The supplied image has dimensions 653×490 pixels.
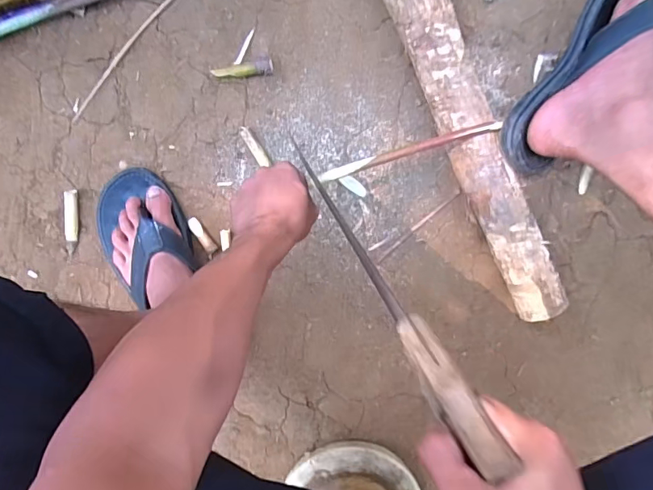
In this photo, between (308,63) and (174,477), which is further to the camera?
(308,63)

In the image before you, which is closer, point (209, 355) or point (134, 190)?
point (209, 355)

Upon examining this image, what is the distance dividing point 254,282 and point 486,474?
20.1 centimetres

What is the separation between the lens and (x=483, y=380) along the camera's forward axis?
663 millimetres

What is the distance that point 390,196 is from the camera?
25.01 inches

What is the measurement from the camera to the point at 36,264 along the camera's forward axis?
0.620 metres

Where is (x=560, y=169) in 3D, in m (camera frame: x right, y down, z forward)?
(0.304, -0.098, 0.650)

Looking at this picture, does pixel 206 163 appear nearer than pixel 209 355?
No

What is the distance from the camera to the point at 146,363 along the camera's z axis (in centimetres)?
26.3

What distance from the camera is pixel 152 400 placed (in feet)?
0.813

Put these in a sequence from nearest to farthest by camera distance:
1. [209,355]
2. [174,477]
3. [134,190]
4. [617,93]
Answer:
[174,477] < [209,355] < [617,93] < [134,190]

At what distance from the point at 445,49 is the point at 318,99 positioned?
16.4 centimetres

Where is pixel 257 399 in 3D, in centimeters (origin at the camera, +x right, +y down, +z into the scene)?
(-9.5, 20.9, 63.8)

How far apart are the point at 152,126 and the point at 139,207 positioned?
0.110m

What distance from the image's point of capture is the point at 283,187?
0.470m

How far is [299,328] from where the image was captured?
64.6cm

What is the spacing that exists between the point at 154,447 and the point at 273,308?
0.407 metres

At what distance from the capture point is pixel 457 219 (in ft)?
2.118

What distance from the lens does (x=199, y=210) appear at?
2.043 feet

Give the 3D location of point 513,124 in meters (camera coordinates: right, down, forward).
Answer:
(0.210, -0.136, 0.557)

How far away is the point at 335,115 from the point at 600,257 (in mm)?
397

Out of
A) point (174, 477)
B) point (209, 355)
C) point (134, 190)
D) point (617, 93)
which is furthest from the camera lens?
point (134, 190)

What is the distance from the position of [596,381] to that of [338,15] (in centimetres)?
59.8
